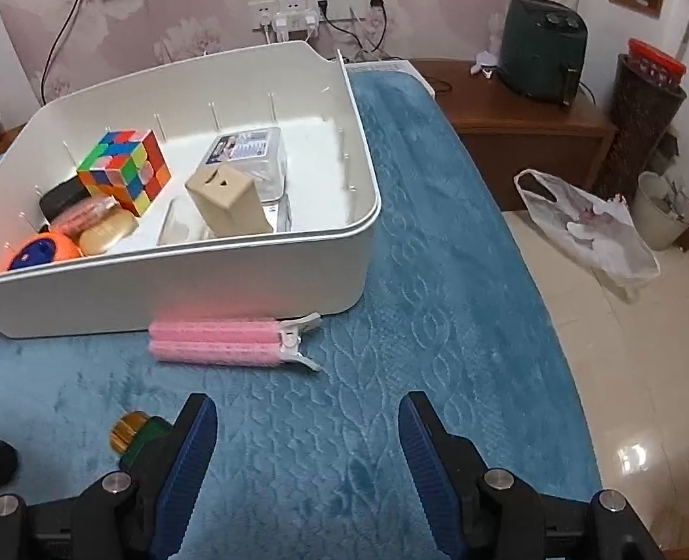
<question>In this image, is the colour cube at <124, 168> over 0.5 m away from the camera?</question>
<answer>nope</answer>
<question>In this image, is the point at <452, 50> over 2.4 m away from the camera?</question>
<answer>nope</answer>
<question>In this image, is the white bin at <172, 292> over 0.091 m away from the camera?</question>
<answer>yep</answer>
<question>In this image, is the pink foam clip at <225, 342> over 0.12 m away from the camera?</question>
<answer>yep</answer>
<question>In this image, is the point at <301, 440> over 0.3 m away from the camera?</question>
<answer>nope</answer>
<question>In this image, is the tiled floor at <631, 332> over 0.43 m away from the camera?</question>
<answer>yep</answer>
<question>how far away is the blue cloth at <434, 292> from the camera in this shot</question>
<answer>about 0.262 m</answer>
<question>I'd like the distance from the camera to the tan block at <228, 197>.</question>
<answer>about 0.205 m</answer>
